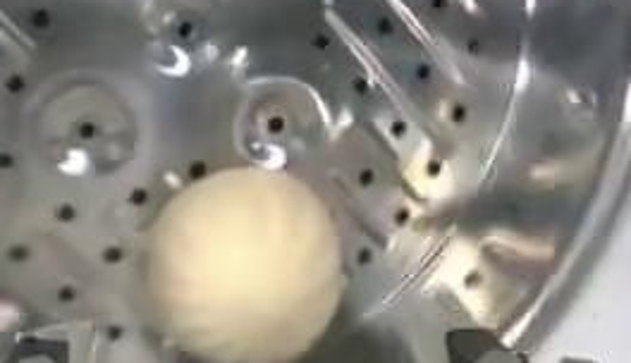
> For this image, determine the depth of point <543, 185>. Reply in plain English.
The camera is 12.1 in from point <543, 185>.
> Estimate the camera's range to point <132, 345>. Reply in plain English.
Looks like 11.7 in.
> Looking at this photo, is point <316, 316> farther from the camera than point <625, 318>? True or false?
false
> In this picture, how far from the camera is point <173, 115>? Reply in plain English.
The camera is 11.5 in from point <173, 115>.
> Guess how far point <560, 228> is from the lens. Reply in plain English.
Close to 11.5 in.
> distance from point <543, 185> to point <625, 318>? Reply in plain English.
It comes to 12.9 in.
